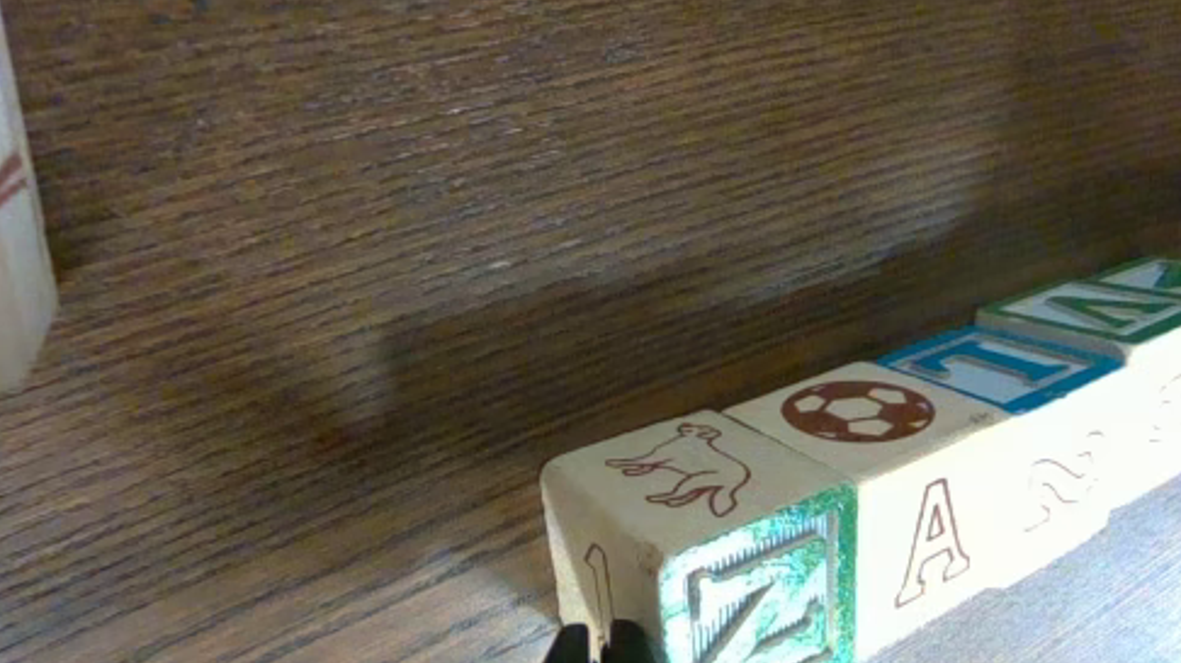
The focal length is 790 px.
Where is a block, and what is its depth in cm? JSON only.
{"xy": [698, 520], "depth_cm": 9.4}
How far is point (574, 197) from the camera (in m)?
0.102
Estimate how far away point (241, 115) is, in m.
0.081
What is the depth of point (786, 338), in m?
0.127
